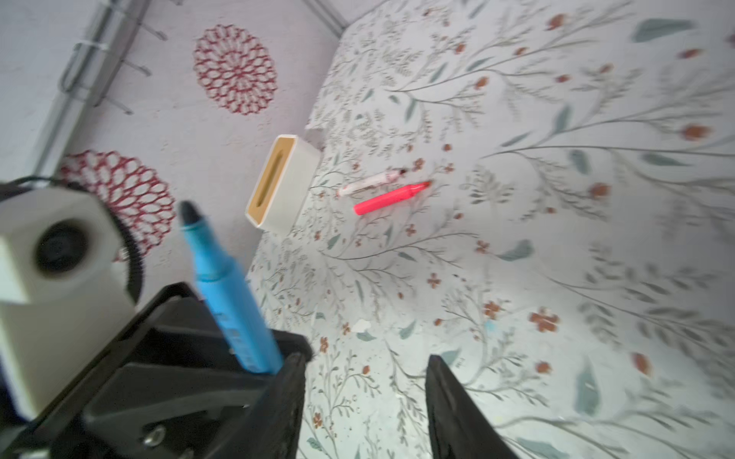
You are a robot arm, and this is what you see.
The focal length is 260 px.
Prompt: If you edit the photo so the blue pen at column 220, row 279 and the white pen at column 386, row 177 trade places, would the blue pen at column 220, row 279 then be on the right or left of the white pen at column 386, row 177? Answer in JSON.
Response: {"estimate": "right"}

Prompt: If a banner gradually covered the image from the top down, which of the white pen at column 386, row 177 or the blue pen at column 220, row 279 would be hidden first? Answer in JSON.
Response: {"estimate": "the white pen"}

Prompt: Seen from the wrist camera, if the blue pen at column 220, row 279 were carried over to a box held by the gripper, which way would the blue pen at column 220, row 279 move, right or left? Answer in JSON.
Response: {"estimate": "right"}

